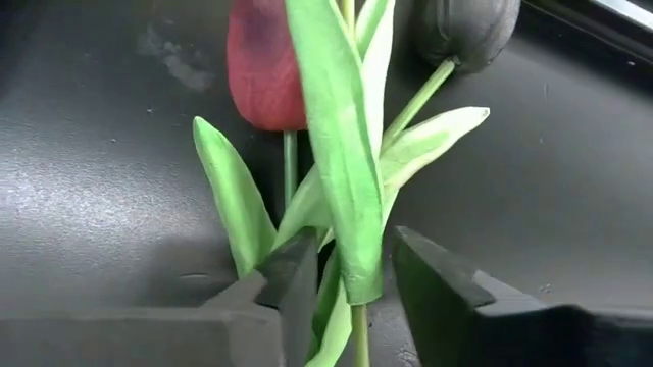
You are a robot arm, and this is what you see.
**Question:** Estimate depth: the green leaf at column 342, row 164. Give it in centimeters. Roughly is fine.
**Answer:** 9 centimeters

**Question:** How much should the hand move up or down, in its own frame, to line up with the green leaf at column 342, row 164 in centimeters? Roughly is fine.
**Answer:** 3 centimeters up

